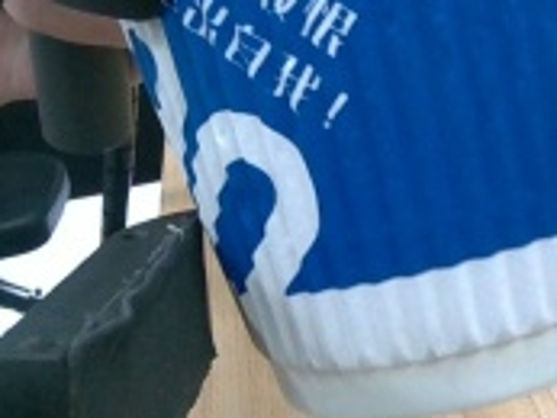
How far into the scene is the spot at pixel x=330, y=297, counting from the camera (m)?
About 0.066 meters.
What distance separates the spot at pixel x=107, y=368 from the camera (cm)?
Close to 7.4 centimeters.
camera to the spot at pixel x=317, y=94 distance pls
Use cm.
Somewhere near 6.0 centimeters.
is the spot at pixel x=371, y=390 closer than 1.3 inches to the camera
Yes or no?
No
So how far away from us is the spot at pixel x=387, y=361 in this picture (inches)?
Roughly 2.6 inches from the viewpoint.
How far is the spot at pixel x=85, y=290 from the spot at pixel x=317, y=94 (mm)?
Straight line: 39 millimeters.
